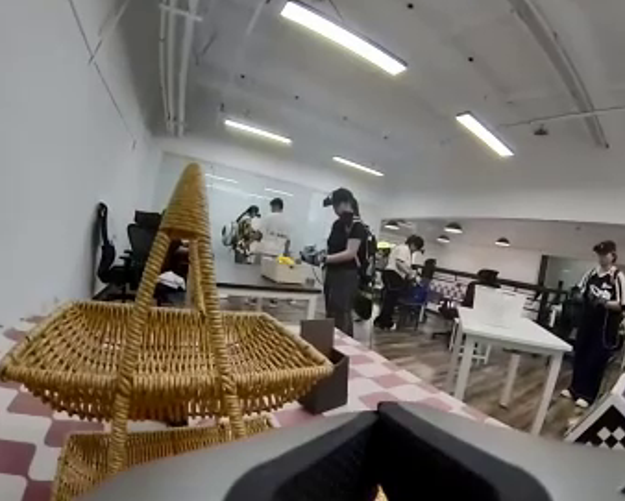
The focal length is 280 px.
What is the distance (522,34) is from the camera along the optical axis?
1.897 metres

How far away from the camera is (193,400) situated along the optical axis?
0.473 feet

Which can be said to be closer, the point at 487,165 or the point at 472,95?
the point at 472,95

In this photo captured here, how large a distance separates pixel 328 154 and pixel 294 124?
34.11 inches

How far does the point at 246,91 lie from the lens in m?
4.628

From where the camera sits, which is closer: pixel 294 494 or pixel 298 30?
pixel 294 494

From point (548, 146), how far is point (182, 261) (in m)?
5.588

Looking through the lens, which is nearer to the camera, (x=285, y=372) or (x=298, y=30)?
(x=285, y=372)

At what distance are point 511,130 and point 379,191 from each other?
282.5 cm

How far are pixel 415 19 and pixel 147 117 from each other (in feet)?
12.442

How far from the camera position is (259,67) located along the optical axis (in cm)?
392.8

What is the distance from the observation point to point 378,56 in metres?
2.075

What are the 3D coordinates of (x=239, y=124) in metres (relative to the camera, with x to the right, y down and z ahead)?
(-1.219, -2.020, 4.403)

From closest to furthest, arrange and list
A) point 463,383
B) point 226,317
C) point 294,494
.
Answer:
point 294,494
point 226,317
point 463,383

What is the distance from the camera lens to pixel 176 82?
312.6cm

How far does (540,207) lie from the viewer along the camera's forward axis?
344.3cm

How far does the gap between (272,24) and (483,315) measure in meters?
3.830

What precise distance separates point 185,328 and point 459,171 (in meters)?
5.315

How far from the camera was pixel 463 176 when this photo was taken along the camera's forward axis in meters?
4.486

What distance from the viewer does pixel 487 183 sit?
4150 mm

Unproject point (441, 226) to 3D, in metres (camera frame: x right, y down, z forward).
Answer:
(2.439, -0.493, 4.958)

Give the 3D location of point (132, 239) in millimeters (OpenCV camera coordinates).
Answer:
(-1842, -130, 2724)

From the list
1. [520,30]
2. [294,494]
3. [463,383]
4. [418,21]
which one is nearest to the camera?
[294,494]
